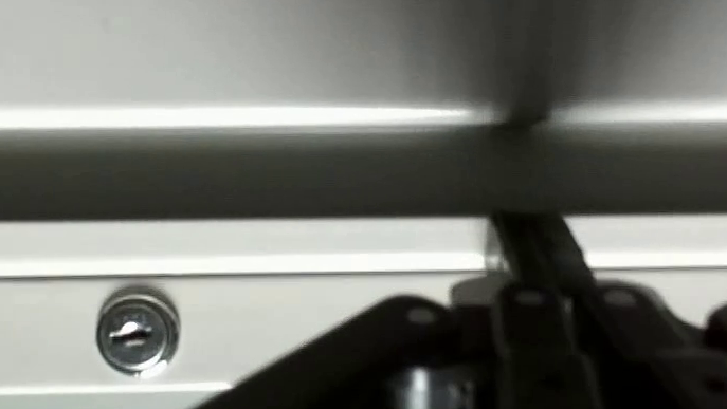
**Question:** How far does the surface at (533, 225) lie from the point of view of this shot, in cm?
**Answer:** 16.0 centimetres

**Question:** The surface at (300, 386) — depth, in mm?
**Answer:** 103 millimetres

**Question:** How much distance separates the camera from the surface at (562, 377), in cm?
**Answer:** 9.8 centimetres

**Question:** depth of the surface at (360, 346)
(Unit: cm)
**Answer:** 11.2 centimetres

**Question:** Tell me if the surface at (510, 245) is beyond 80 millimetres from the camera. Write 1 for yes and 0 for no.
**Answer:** 1

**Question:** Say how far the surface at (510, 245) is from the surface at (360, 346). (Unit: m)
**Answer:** 0.052 metres

